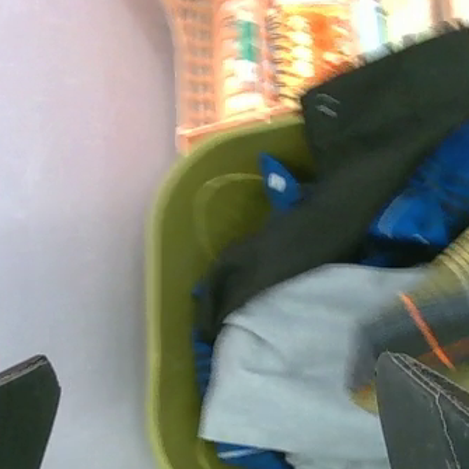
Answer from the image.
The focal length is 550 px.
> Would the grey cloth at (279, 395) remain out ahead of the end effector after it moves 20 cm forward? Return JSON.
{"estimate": false}
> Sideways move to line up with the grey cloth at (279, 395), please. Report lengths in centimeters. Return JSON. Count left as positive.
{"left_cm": -3.1}
